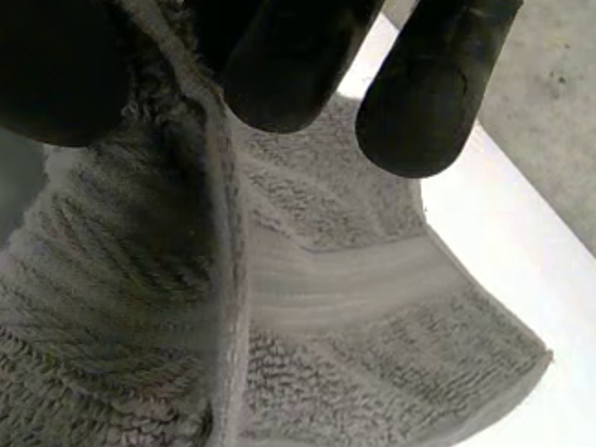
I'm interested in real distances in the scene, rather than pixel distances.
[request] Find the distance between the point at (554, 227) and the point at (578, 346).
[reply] It's about 19.0 cm.
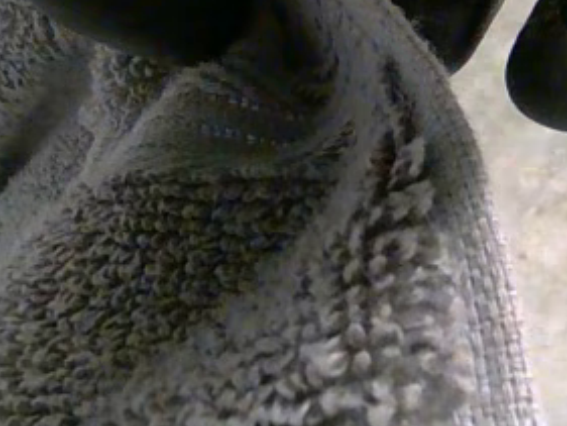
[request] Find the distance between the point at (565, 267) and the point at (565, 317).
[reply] It's about 4.3 cm.
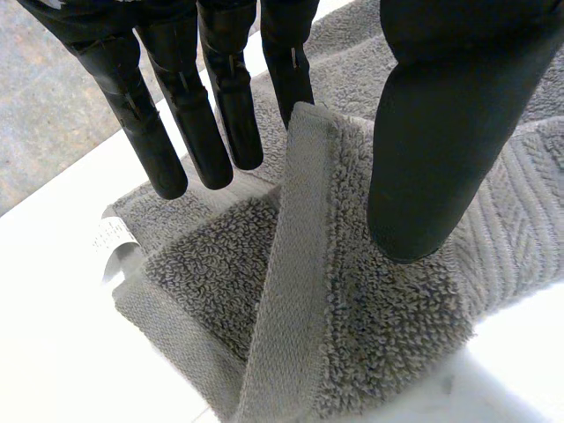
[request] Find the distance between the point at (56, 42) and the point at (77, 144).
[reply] It's about 14.8 cm.
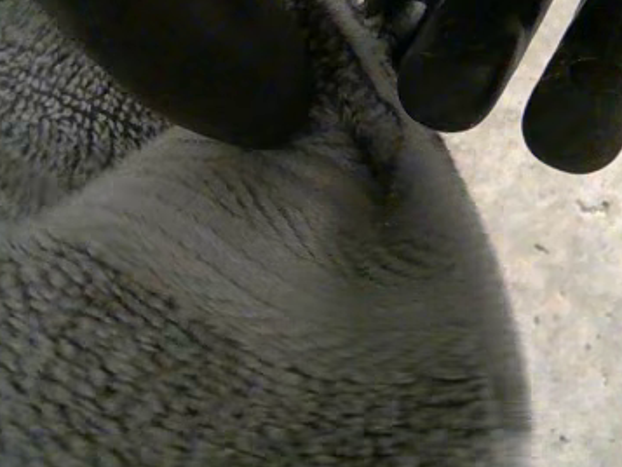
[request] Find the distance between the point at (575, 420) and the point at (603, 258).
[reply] It's about 12.3 cm.
